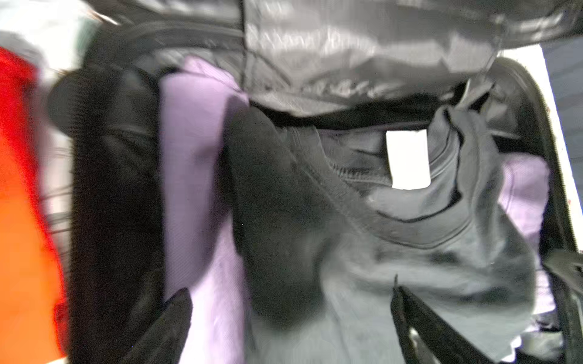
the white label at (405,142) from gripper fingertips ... 5.8 in.
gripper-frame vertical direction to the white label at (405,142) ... Up.
